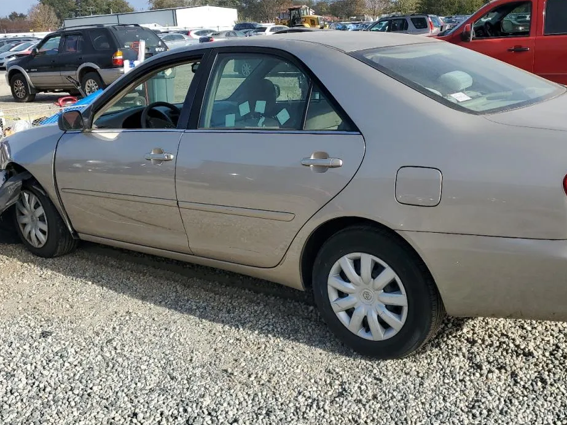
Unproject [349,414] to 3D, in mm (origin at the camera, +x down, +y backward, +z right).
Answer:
(906, -2888, 300)

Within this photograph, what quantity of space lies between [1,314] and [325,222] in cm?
227

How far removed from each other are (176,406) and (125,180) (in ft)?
5.34

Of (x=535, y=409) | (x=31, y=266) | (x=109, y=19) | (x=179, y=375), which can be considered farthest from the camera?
(x=109, y=19)

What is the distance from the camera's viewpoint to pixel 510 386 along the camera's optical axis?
299 cm

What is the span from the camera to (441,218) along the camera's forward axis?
281cm

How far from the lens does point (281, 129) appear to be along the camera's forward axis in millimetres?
3449

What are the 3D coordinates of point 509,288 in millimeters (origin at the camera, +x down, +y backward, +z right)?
(337, -2772, 995)

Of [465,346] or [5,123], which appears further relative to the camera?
[5,123]

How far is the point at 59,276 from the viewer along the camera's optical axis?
471 centimetres

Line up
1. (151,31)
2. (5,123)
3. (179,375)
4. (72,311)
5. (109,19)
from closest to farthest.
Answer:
1. (179,375)
2. (72,311)
3. (5,123)
4. (151,31)
5. (109,19)

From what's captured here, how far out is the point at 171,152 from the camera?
3853 millimetres

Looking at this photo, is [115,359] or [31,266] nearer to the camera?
[115,359]

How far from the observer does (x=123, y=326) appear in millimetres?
3878

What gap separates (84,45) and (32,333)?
12.9 m

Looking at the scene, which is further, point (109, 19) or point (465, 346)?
point (109, 19)

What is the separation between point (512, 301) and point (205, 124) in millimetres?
2002

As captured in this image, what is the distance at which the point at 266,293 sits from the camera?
166 inches

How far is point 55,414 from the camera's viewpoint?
10.0ft

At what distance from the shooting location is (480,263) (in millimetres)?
2784

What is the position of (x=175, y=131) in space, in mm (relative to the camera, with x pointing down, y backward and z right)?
(-497, -3902, -657)

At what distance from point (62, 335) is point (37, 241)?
4.60 feet

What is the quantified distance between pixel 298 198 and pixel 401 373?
3.33 ft
